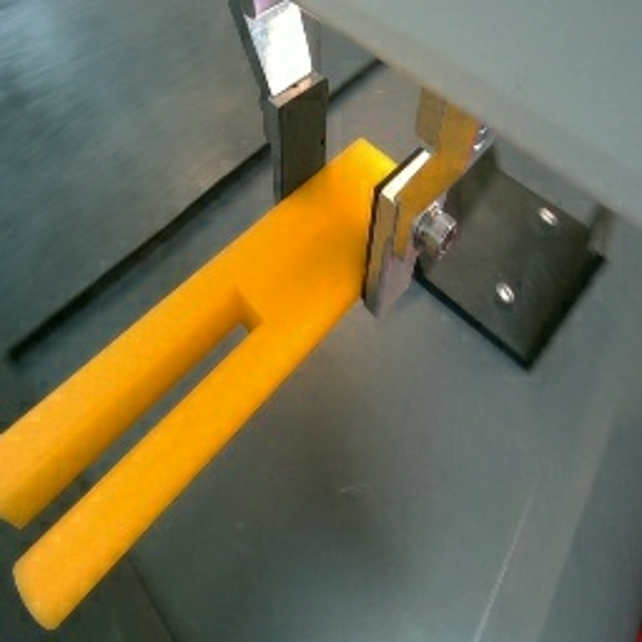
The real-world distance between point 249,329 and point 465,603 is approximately 14 centimetres.
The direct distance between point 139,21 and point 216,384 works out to 24 centimetres.
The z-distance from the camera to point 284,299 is 12 centimetres.
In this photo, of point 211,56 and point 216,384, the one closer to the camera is point 216,384.
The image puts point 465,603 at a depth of 18 centimetres.
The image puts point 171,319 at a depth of 12 centimetres.
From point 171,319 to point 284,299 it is 3 centimetres.
